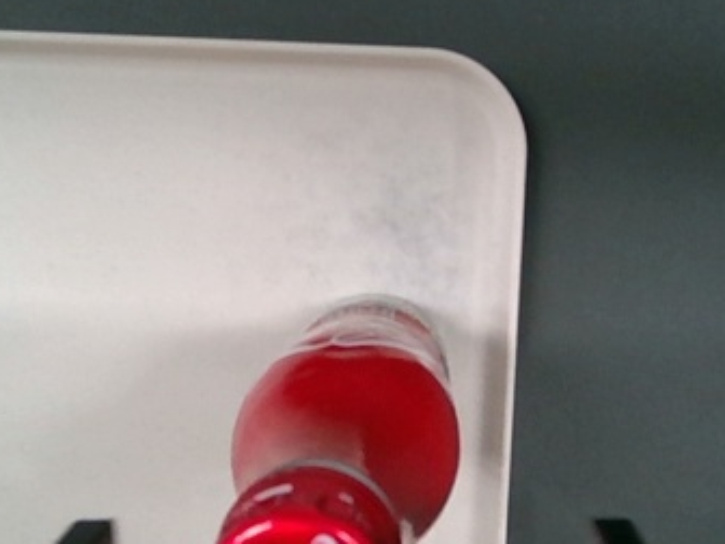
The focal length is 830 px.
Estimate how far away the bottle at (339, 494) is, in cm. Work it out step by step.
Real size: about 4.5 cm
Edge pixels: (233, 444), (424, 535)
Apparent size = sqrt((424 - 233)^2 + (535 - 444)^2) = 212 px
Distance from the camera = focal length * real size / apparent size = 830 * 4.5 / 212 = 17.6 cm
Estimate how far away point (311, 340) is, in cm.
20.8
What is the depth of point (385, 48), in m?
0.290
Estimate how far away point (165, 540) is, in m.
0.298
